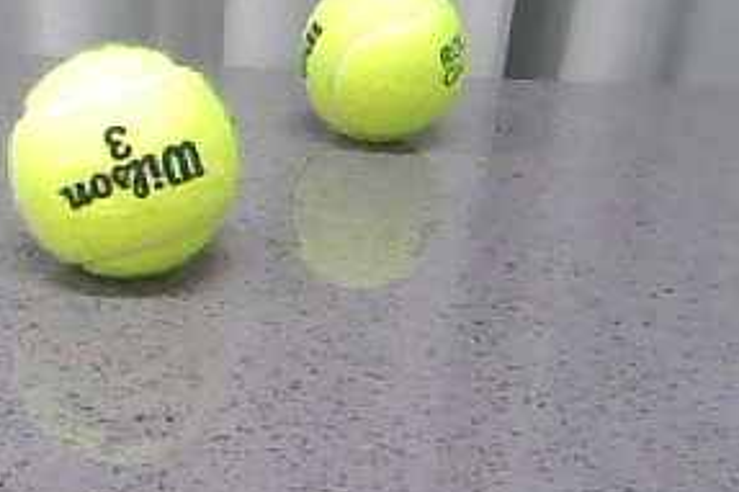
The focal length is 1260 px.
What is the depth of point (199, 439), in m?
0.308
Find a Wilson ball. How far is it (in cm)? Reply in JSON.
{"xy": [124, 160], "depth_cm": 36.5}
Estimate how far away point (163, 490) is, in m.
0.285
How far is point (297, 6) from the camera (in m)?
0.650
